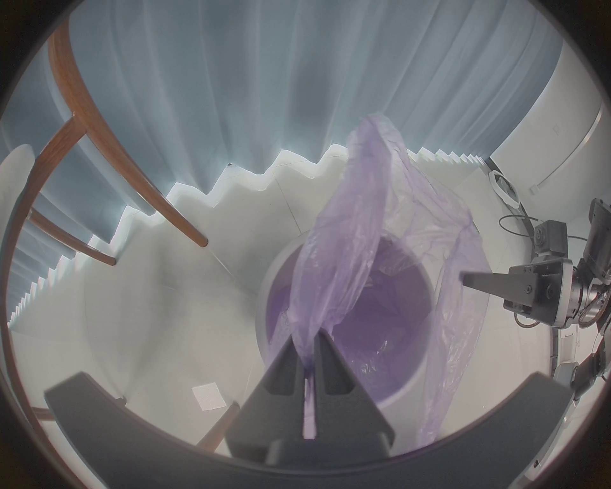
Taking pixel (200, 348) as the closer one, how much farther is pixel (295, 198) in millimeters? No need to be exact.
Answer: 197 mm more distance.
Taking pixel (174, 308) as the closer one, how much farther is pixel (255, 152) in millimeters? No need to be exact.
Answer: 79 mm more distance.
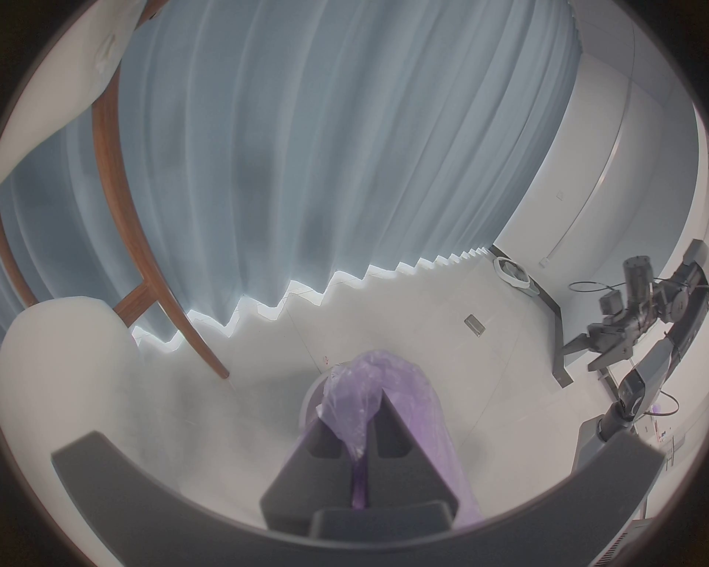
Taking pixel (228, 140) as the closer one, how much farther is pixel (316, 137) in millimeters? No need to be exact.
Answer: 104 mm more distance.
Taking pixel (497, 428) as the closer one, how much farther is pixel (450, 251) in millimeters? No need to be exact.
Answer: 731 mm more distance.
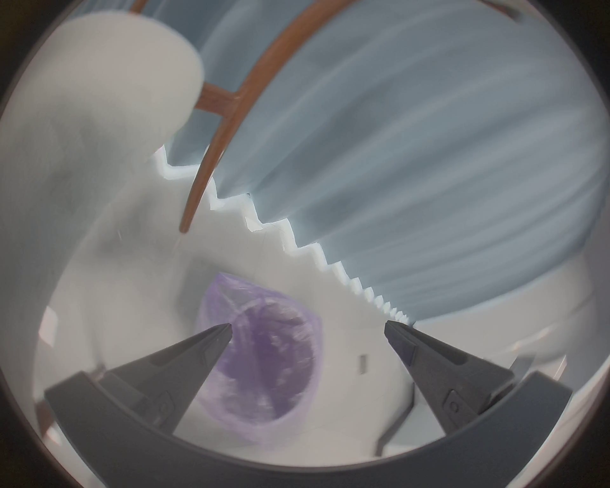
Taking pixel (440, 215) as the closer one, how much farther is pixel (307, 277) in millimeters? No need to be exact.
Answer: 221 mm more distance.
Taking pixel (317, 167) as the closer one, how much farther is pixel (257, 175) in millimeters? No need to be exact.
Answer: 66 mm more distance.
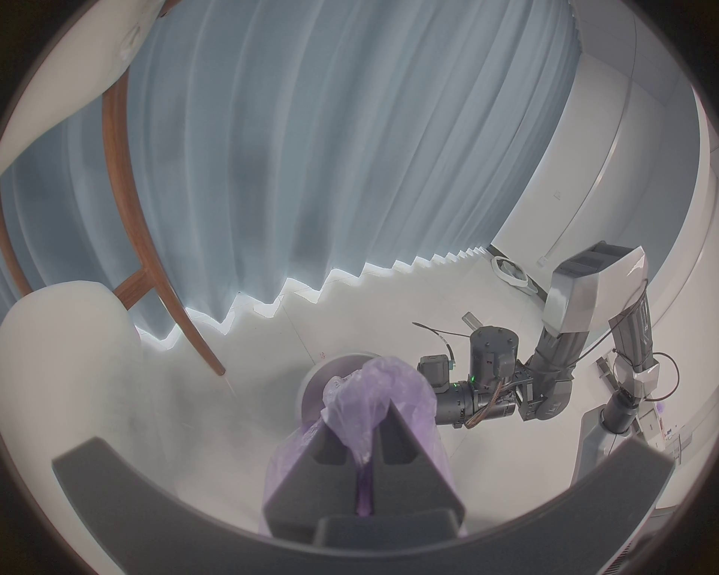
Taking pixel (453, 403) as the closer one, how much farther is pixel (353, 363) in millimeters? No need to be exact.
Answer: 188 mm more distance.
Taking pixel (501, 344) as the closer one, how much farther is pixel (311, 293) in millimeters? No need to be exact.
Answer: 596 mm more distance.
